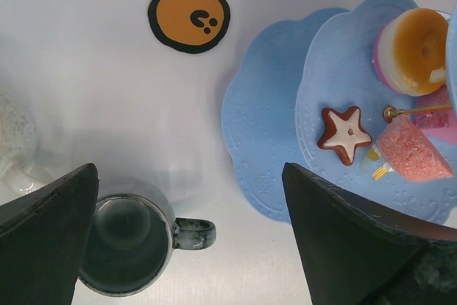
### Would the star cookie located at column 344, row 136 appear on the left or right if this photo were shown unmirrored?
right

### Which way should the camera pan to push the star cookie located at column 344, row 136 out of the frame as quickly as possible: right or left?
left

